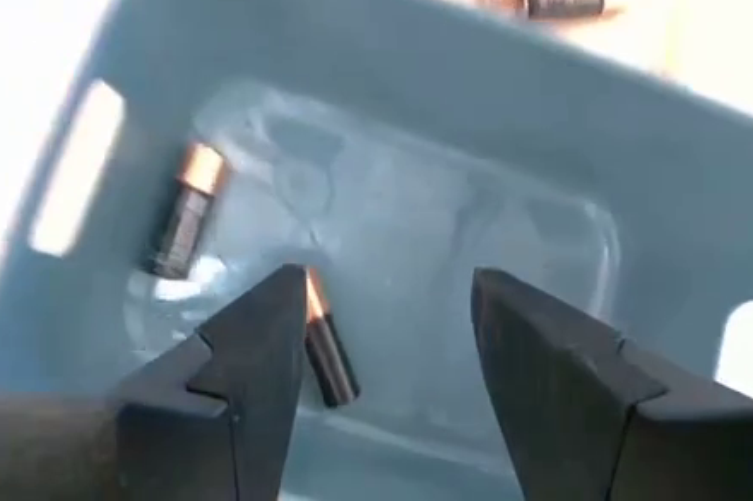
Measured sideways from the fingers, the position of the dark cylindrical battery at 551,4 is 3.3 in to the right.
Taken left-right from the claw, the dark copper-tipped battery at 171,245 is located 2.9 in to the left.
The picture puts the dark copper-tipped battery at 171,245 at a depth of 8.1 in.
Relative to where the jaws point in the wrist view, the dark cylindrical battery at 551,4 is 2.1 in up.
